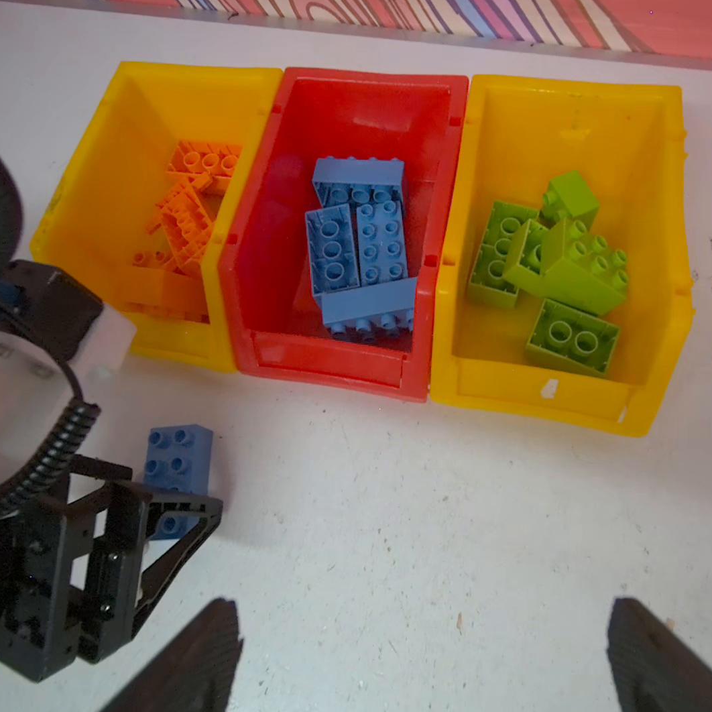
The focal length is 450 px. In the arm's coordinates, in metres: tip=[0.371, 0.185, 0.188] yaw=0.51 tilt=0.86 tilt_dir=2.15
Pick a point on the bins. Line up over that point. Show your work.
Bins: at (336, 377)
Going straight down, the gripper lands at: (450, 590)
Gap right in the picture ≈ -0.065 m
Gap up in the picture ≈ 0.109 m
Picture right, in the arm's axes = (cos(yaw), sin(yaw)) = (cos(0.51), sin(0.51)) = (0.873, 0.488)
Picture up, in the arm's axes = (-sin(yaw), cos(yaw)) = (-0.488, 0.873)
Move = gap right × picture right + gap up × picture up = -0.065 × (0.873, 0.488) + 0.109 × (-0.488, 0.873) = (-0.110, 0.063) m
New position = tip + move = (0.371, 0.185) + (-0.110, 0.063) = (0.261, 0.248) m
Distance to move = √((-0.110)² + 0.063²) = 0.127 m
Lined up before the move (within 0.02 m)? 0.127 ≥ 0.02, so no
